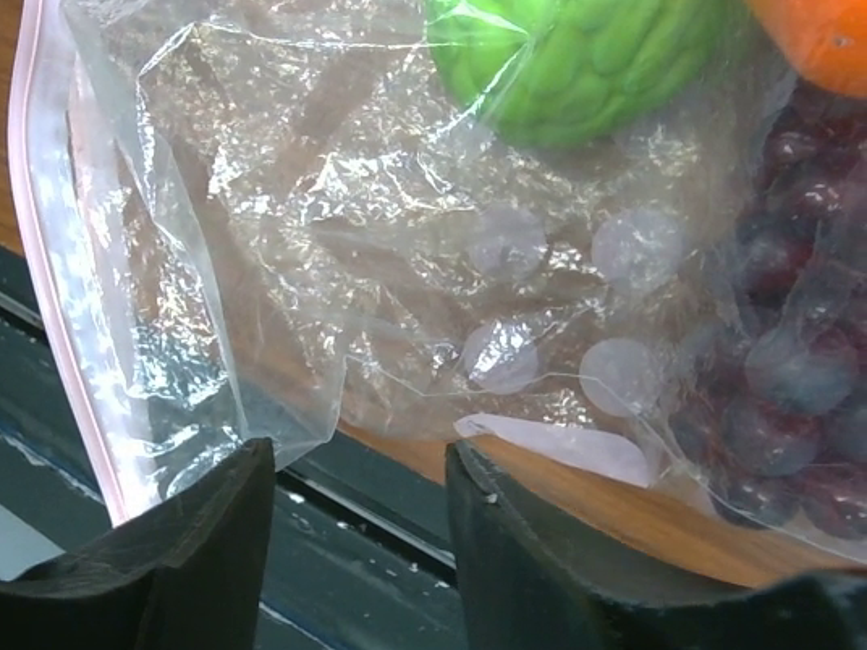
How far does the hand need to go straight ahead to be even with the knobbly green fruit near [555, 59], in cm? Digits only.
5.7

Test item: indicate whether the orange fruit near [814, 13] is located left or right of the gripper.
right

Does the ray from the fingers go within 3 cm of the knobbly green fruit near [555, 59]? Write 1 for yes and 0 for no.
0

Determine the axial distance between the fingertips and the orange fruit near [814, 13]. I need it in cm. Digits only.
3.6

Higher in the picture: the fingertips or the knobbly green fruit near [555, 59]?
the knobbly green fruit near [555, 59]

